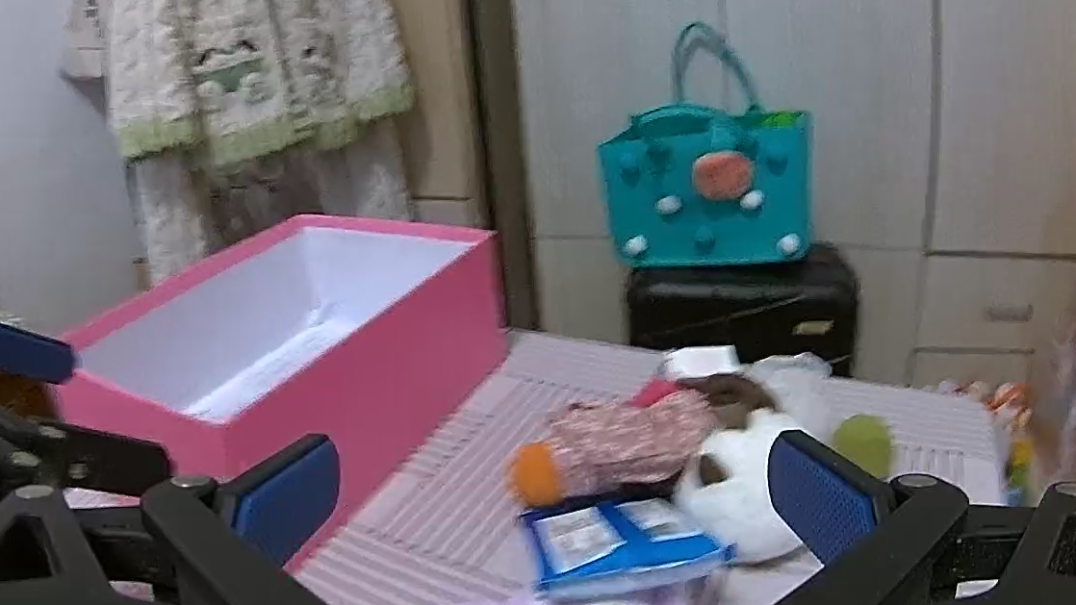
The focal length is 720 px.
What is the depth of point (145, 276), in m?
1.56
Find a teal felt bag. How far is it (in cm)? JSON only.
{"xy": [704, 185], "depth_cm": 100.2}
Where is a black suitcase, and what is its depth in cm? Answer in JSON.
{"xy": [795, 306], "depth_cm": 100.8}
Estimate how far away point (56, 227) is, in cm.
133.5
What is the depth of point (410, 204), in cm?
149.3
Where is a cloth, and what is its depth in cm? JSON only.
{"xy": [255, 37], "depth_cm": 104.5}
